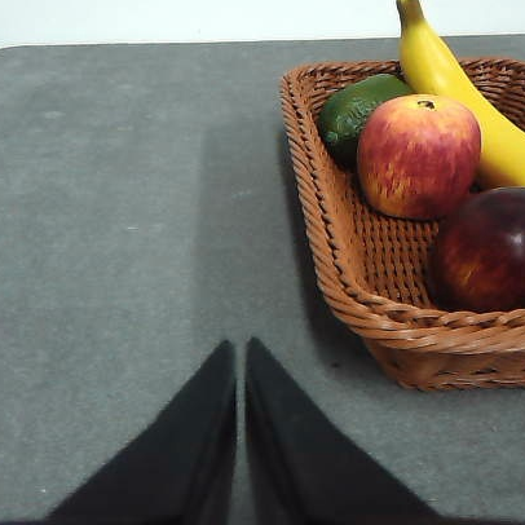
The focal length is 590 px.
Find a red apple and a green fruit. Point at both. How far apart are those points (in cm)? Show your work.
Red apple: at (419, 142), depth ≈ 31.8 cm
Green fruit: at (344, 111), depth ≈ 38.6 cm
Offset across the image ≈ 4.1 cm
Depth offset = 38.6 − 31.8 = 6.8 cm
Distance = √(offset across the image² + depth offset²) = √(4.1² + 6.8²) = 7.9 cm
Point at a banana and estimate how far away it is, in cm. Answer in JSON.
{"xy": [517, 159], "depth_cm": 34.1}
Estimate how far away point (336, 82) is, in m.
0.442
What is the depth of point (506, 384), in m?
0.252
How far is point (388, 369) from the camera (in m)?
0.256
